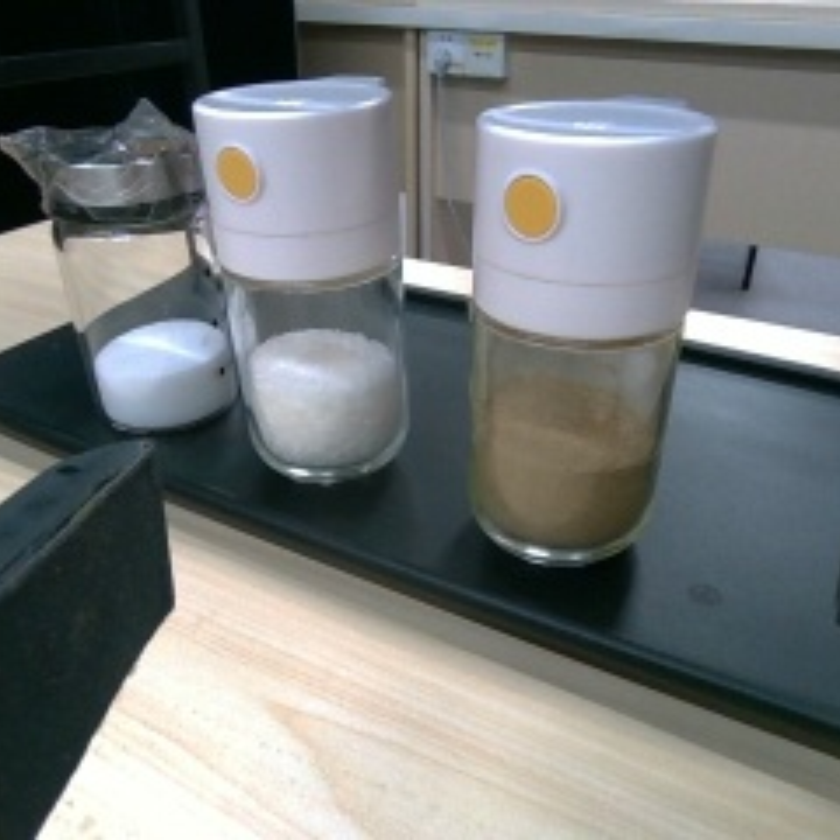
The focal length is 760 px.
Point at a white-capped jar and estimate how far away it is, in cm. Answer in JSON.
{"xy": [589, 166], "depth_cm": 17.0}
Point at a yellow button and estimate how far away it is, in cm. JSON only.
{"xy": [530, 190], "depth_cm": 17.7}
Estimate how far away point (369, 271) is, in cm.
23.7
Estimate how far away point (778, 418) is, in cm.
31.7
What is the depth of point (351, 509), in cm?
26.7
